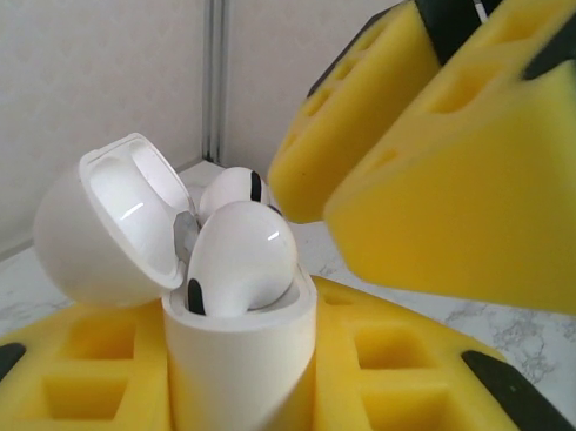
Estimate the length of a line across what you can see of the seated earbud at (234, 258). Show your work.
Physical size ~ 1.5 cm
Edges: (191, 258), (296, 258)
Size in the image = 296 - 191 = 105 px
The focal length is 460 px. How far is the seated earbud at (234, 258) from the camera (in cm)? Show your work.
Distance = focal length * physical size / size in the image = 460 * 1.5 / 105 = 6.6 cm
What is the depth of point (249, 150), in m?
0.936
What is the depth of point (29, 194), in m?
0.662
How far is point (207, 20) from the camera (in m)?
0.850
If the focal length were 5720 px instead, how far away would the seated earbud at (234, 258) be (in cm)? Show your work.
Distance = focal length * physical size / size in the image = 5720 * 1.5 / 105 = 81.7 cm
